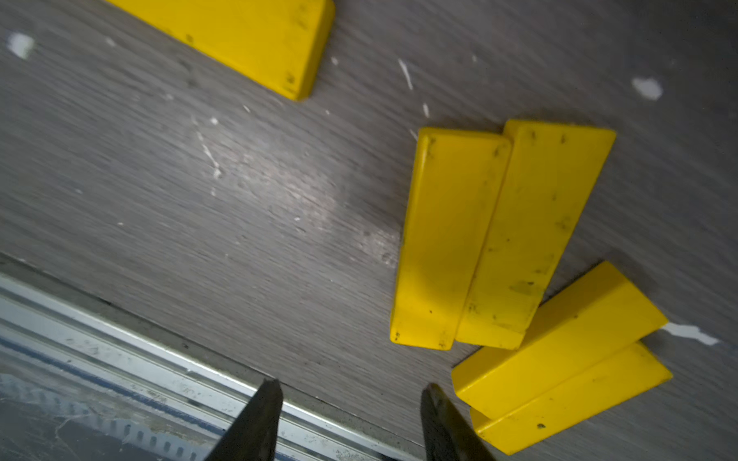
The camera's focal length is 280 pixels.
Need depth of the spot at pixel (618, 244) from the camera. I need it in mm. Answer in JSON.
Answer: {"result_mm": 120}
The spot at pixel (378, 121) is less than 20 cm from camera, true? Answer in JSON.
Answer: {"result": true}
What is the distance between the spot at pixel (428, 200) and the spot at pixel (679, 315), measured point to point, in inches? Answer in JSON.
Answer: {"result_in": 5.3}
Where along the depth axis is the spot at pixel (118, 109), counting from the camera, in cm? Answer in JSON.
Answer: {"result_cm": 11.7}
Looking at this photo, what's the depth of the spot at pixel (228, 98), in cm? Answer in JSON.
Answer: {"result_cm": 11.1}
